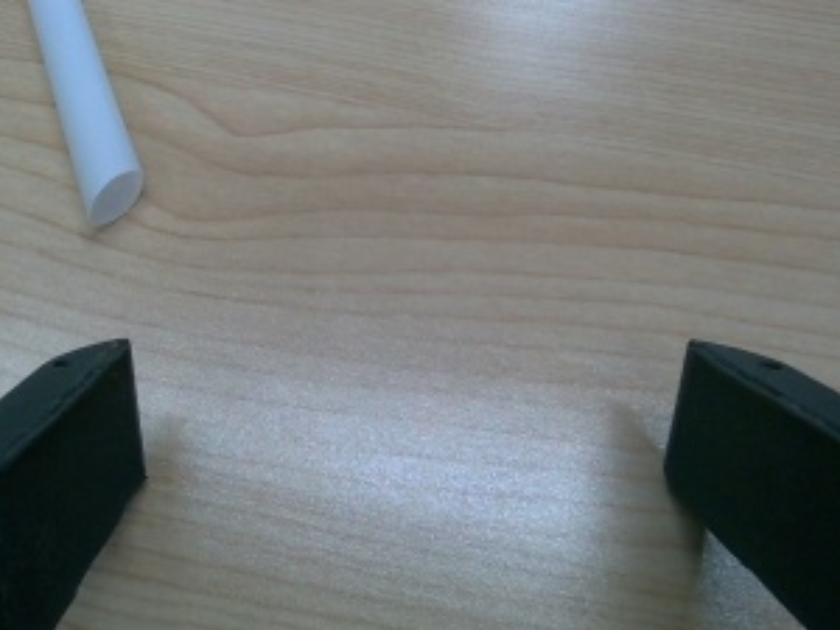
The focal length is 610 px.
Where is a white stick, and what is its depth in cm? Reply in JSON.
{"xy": [107, 172], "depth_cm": 11.7}
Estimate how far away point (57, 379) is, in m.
0.070
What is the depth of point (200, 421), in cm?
10.4
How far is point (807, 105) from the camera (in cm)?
13.9
